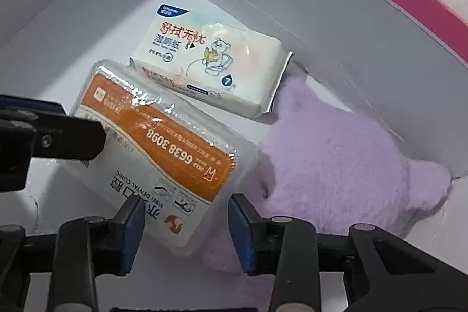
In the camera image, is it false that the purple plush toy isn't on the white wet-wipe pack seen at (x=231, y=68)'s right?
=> yes
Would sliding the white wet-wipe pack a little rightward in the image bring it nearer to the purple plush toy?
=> yes
